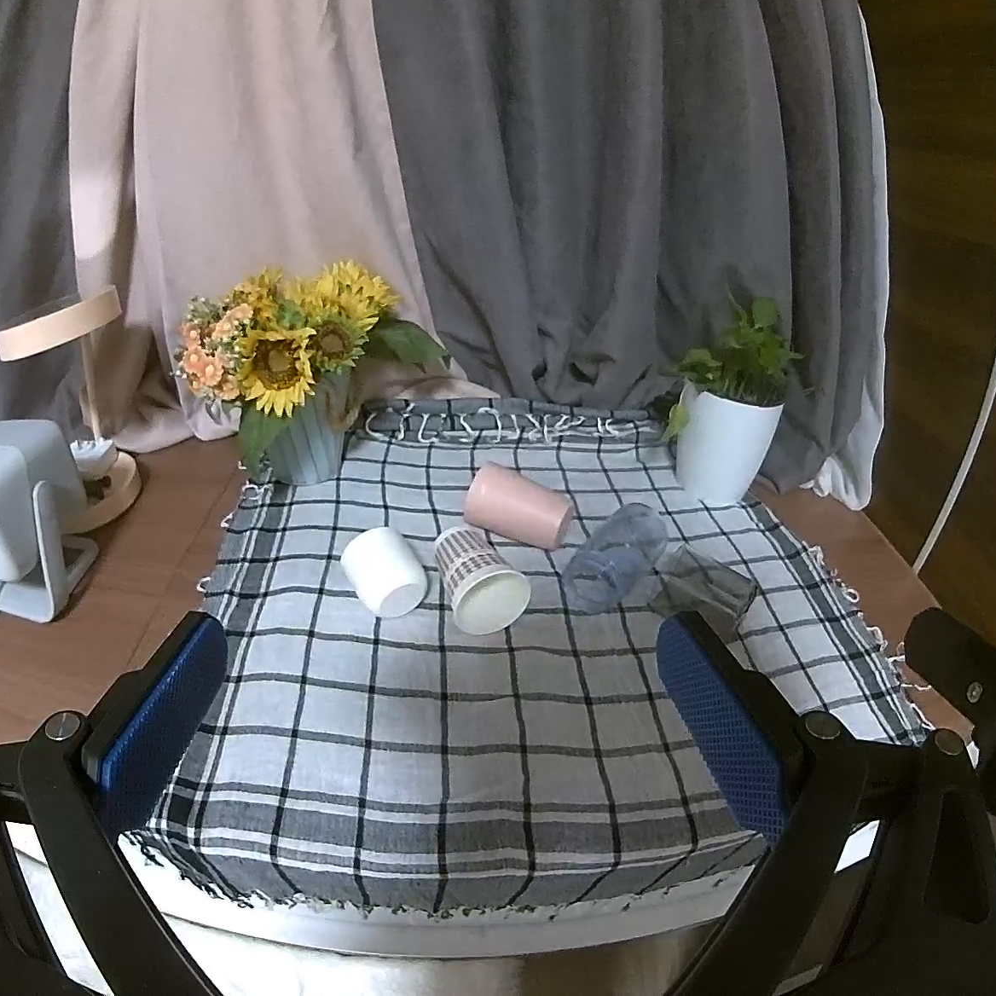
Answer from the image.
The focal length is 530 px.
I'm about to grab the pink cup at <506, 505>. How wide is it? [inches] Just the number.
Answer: 2.6
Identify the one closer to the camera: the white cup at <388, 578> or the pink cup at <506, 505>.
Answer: white cup
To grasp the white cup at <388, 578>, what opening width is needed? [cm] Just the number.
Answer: 6.3
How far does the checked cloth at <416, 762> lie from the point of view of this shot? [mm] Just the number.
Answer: 353
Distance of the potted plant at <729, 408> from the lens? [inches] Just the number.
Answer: 22.0
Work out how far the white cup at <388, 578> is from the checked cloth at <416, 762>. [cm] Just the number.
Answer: 16.6
